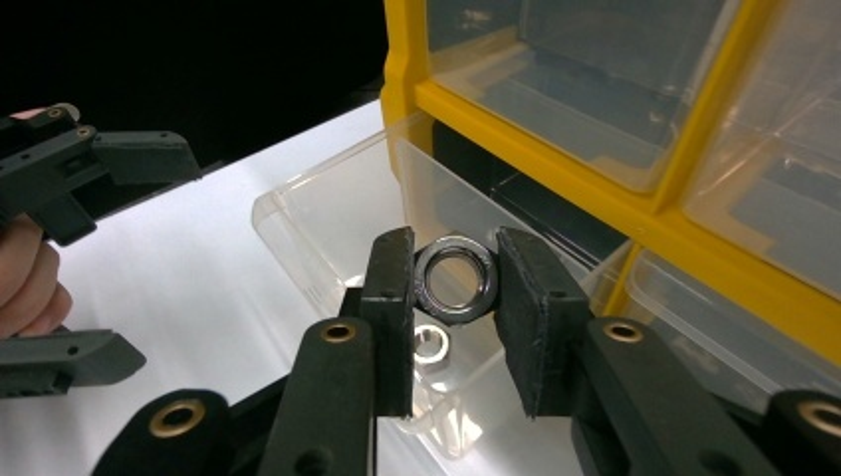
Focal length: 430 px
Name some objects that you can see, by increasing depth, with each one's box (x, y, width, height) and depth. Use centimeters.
1. clear plastic drawer: [686, 0, 155, 298]; 11.0 cm
2. yellow drawer cabinet: [381, 0, 460, 367]; 11.5 cm
3. clear plastic drawer: [627, 252, 214, 161]; 12.8 cm
4. clear plastic drawer: [426, 0, 314, 190]; 13.2 cm
5. clear plastic drawer: [252, 117, 367, 357]; 21.0 cm

